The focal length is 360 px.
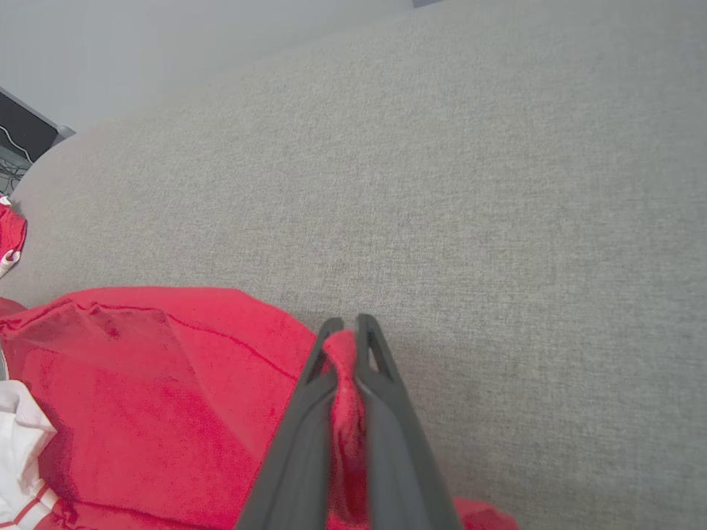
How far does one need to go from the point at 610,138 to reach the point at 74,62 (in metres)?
0.965

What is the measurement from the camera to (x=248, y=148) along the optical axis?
0.288 meters

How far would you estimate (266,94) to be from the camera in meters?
0.320

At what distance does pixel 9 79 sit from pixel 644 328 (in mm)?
1212

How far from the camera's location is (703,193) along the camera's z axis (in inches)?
5.85

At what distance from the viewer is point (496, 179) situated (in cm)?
18.7

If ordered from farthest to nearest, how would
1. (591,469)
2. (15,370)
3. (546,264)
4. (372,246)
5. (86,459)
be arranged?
(15,370), (86,459), (372,246), (546,264), (591,469)

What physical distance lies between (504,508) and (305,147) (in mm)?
231

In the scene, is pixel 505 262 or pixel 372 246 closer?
pixel 505 262

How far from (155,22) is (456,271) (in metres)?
0.734

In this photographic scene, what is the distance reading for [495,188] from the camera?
7.29 inches

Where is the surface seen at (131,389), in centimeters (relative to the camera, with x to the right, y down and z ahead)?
(-13.8, 7.8, 22.3)

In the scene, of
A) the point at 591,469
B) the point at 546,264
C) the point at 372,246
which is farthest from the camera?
the point at 372,246

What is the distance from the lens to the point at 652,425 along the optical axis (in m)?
0.126

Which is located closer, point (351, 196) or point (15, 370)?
point (351, 196)

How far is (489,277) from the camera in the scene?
16.7 centimetres

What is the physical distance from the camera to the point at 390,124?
0.235m

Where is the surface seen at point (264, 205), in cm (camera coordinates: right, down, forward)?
(-6.0, -4.0, 24.9)

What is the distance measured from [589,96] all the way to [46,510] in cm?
39.6

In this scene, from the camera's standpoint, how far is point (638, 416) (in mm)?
129

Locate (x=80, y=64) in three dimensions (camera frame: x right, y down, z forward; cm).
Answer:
(-57.0, -42.0, 73.1)

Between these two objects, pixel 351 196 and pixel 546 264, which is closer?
pixel 546 264

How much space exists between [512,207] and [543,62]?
0.335ft
